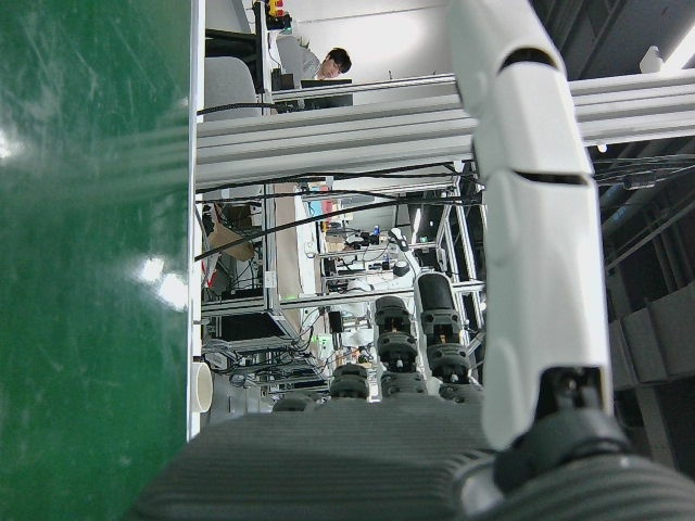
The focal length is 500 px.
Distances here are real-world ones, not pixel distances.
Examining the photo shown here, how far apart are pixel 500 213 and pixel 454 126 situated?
1.475ft

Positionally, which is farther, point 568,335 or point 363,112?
point 363,112

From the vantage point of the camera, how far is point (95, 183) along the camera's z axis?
215mm

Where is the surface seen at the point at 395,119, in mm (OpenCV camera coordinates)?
(48, -148, 515)

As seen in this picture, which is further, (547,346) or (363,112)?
(363,112)

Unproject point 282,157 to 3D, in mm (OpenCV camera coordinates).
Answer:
(-67, -107, 509)

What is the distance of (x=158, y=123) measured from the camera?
0.978 ft

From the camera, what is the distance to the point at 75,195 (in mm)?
198

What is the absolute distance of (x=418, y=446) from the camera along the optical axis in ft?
0.278

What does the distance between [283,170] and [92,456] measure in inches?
14.30

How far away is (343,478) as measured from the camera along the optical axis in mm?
77

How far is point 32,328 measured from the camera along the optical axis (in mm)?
162

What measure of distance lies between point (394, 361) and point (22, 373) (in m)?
0.142

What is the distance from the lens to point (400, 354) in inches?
9.06

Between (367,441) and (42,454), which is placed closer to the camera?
(367,441)

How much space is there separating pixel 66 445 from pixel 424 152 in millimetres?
416

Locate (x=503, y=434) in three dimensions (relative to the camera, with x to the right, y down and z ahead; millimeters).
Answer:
(24, 26, 78)

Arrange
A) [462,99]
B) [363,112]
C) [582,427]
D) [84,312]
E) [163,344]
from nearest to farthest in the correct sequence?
[582,427] → [462,99] → [84,312] → [163,344] → [363,112]

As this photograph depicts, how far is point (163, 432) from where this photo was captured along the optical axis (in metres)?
0.259

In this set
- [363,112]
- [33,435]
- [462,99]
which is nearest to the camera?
[462,99]

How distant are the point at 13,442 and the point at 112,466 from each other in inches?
2.53

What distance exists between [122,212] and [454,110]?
0.376 metres

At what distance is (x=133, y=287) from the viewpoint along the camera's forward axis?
0.791 feet
